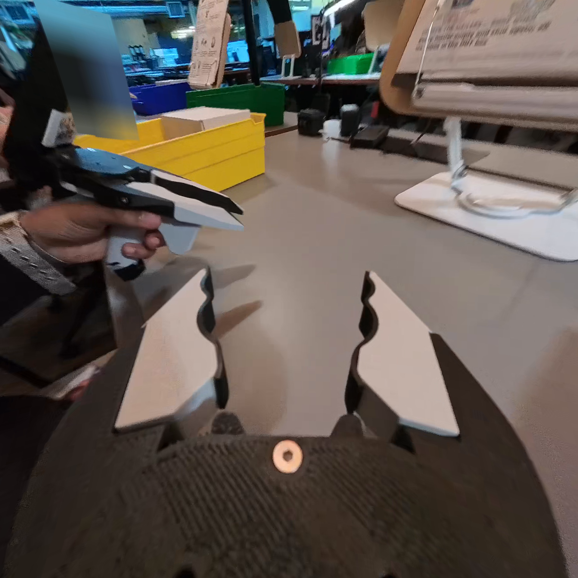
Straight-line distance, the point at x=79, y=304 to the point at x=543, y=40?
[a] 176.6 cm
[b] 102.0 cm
[a] 176.6 cm
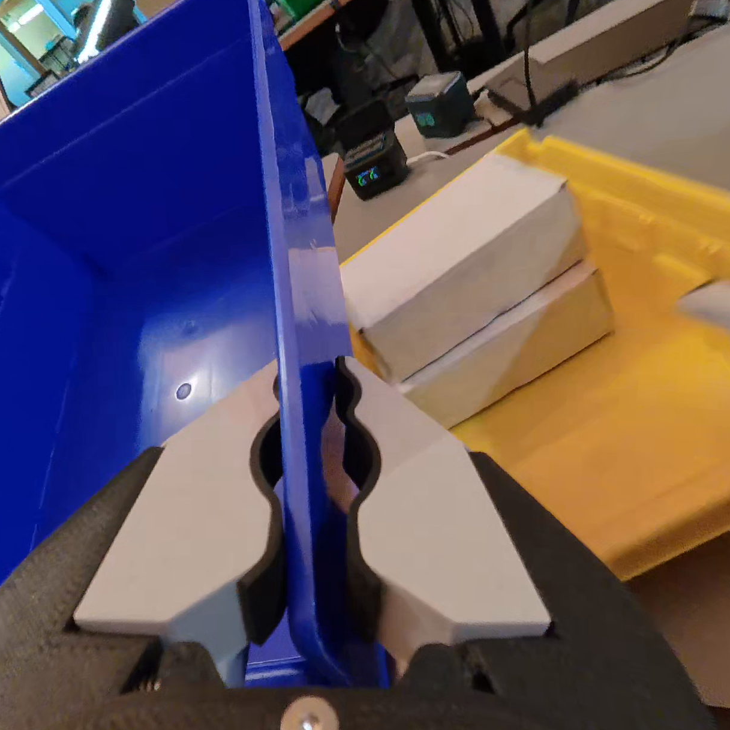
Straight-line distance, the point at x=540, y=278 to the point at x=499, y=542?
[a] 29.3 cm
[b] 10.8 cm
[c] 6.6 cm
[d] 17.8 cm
[a] 29.3 cm
